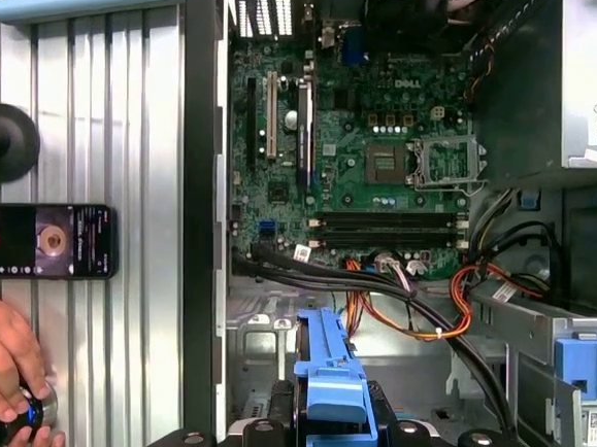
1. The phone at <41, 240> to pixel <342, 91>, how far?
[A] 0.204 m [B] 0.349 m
B
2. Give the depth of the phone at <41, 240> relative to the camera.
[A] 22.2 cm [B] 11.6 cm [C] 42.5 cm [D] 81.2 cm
C
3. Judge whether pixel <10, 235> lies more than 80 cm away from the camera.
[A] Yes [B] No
B
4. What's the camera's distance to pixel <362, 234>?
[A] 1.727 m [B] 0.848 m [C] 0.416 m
C
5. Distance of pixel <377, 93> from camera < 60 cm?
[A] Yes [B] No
A
